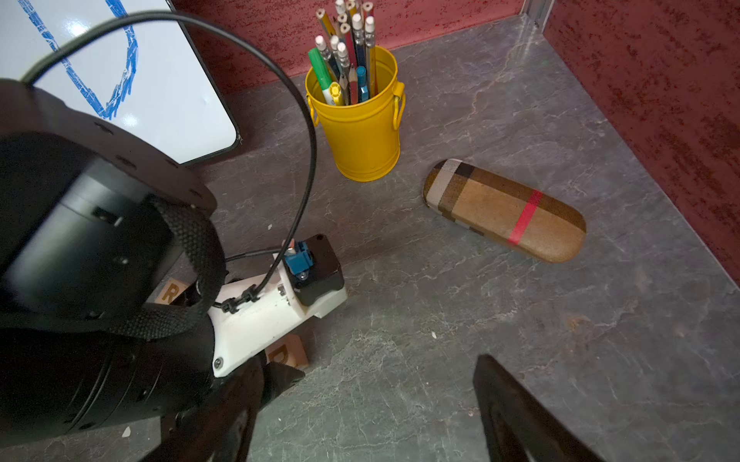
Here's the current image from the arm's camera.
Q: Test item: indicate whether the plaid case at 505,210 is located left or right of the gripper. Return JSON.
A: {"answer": "right"}
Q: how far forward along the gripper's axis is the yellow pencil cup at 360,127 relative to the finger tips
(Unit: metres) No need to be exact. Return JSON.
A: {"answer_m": 0.22}
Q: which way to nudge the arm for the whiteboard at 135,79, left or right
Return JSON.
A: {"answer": "left"}
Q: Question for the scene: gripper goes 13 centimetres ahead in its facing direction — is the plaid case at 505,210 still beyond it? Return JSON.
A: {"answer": true}
